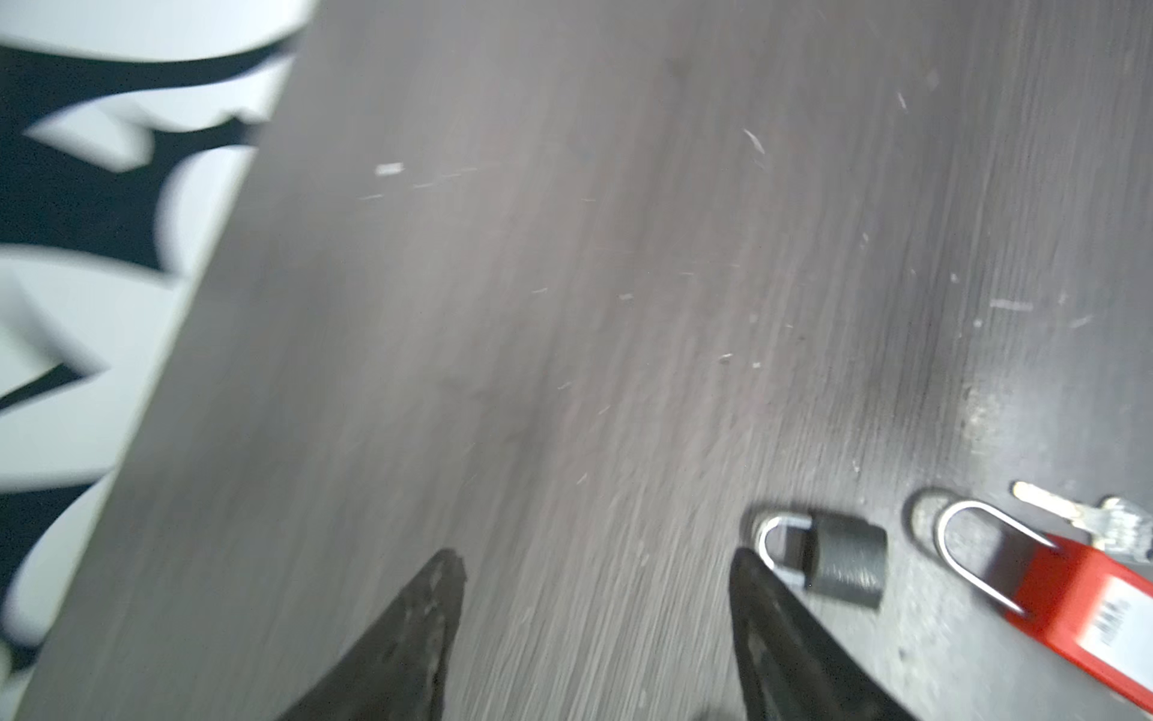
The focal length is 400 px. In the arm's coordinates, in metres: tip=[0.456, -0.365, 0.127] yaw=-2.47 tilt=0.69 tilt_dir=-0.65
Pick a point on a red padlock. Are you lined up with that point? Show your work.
Red padlock: at (1066, 611)
Where the gripper would land if lowered vertically: (630, 502)
Offset right in the image ≈ 0.161 m
Offset up in the image ≈ -0.031 m
Image right, in the arm's axes = (cos(yaw), sin(yaw)) = (cos(-2.47), sin(-2.47)) = (-0.783, -0.622)
Image up, in the arm's axes = (-sin(yaw), cos(yaw)) = (0.622, -0.783)
Move = offset right · image right + offset up · image up = 0.161 · (-0.783, -0.622) + (-0.031) · (0.622, -0.783) = (-0.145, -0.076) m
New position = tip + move = (0.456, -0.365) + (-0.145, -0.076) = (0.311, -0.441) m
Distance to move = √((-0.145)² + (-0.076)²) = 0.164 m
Lined up (within 0.02 m)? 0.164 ≥ 0.02, so no
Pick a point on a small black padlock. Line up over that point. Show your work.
Small black padlock: at (847, 549)
Where the gripper would land if lowered vertically: (630, 502)
Offset right in the image ≈ 0.094 m
Offset up in the image ≈ -0.016 m
Image right, in the arm's axes = (cos(yaw), sin(yaw)) = (cos(-2.47), sin(-2.47)) = (-0.783, -0.622)
Image up, in the arm's axes = (-sin(yaw), cos(yaw)) = (0.622, -0.783)
Move = offset right · image right + offset up · image up = 0.094 · (-0.783, -0.622) + (-0.016) · (0.622, -0.783) = (-0.084, -0.046) m
New position = tip + move = (0.456, -0.365) + (-0.084, -0.046) = (0.372, -0.411) m
Distance to move = √((-0.084)² + (-0.046)²) = 0.096 m
Lined up before moving (within 0.02 m)? 0.096 ≥ 0.02, so no
